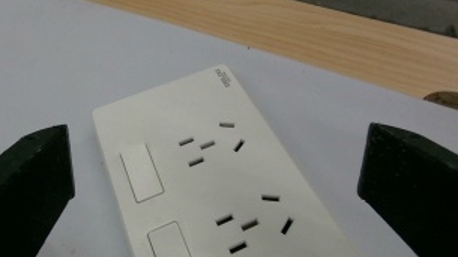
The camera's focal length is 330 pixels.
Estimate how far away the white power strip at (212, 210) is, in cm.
15.0
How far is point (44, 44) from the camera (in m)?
0.257
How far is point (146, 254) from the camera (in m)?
0.137
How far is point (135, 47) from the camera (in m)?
0.248
